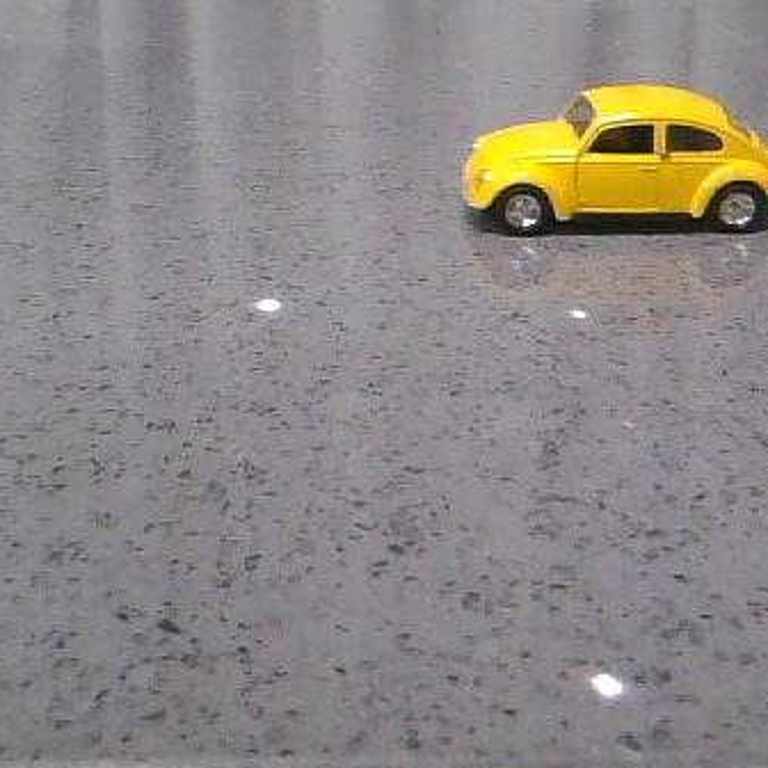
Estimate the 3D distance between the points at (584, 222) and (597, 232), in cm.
0.6
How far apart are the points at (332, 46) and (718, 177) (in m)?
0.453
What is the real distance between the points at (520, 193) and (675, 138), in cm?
5.2
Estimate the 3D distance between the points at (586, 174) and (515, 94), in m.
0.438
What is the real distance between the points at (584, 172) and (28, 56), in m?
0.520
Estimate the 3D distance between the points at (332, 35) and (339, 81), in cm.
3.2
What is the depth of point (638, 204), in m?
0.356
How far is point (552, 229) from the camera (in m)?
0.358
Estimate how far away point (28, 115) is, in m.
0.774
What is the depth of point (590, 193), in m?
0.356
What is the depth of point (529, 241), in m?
0.358
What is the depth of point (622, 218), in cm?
35.7
